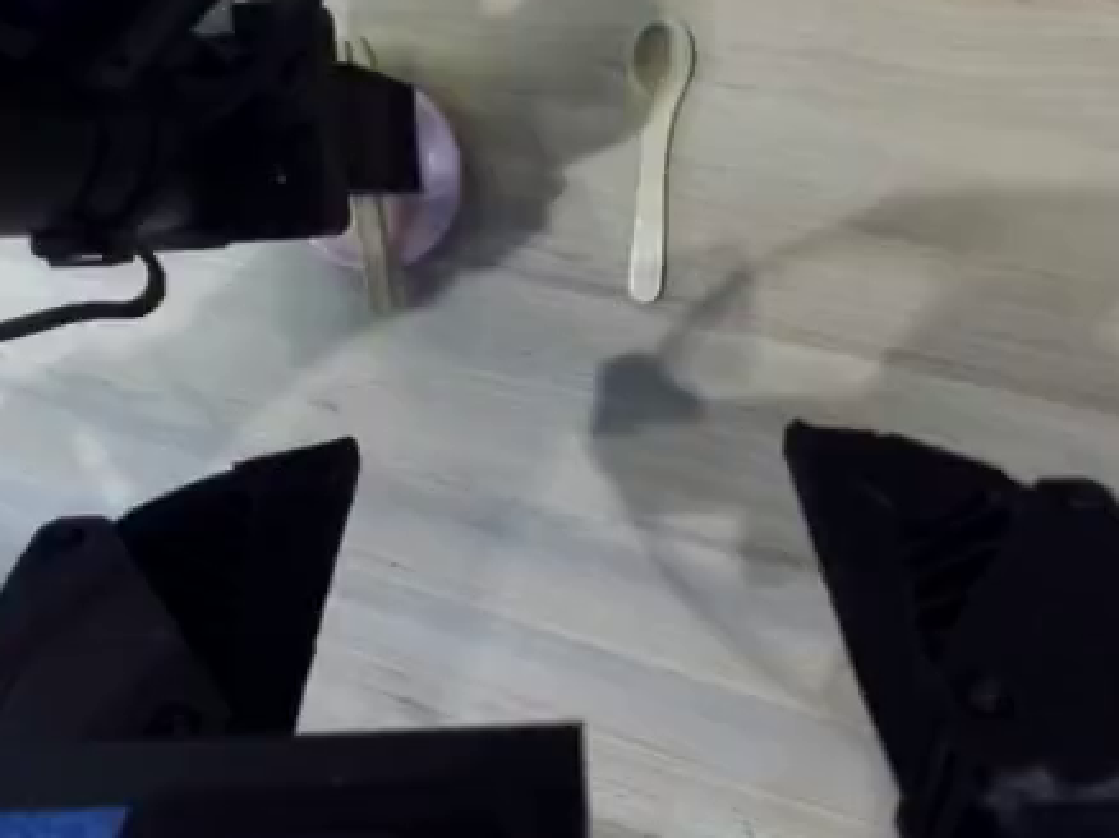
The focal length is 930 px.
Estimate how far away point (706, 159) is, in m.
0.366
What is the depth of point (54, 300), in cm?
45.1
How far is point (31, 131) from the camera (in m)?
0.196
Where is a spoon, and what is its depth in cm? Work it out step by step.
Position in the image: (662, 47)
Edges: (661, 21), (661, 295)
Size in the image = 295 - 21 = 274 px
Actual size: about 10.6 cm
Distance from the camera = focal length * actual size / size in the image = 930 * 10.6 / 274 = 36.0 cm
